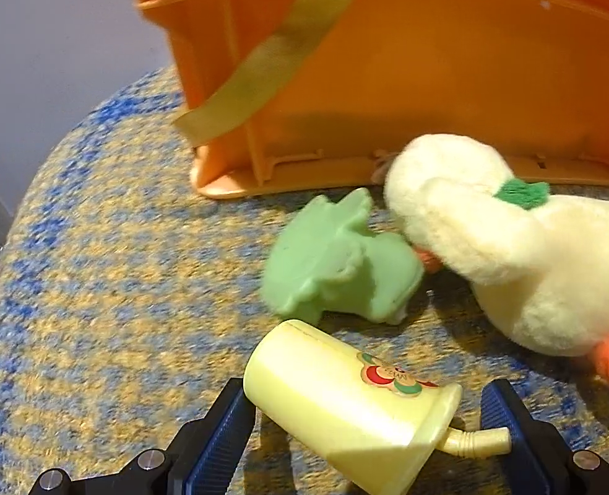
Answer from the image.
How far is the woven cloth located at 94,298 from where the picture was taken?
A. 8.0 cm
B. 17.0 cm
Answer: B
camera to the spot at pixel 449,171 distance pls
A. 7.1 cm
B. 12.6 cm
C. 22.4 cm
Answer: B
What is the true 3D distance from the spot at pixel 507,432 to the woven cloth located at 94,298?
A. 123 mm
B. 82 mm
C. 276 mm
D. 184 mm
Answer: D
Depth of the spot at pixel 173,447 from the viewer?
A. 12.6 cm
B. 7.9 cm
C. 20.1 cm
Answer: B
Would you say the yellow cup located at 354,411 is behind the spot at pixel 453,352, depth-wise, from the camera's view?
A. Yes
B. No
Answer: B
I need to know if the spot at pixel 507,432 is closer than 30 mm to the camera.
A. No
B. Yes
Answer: A
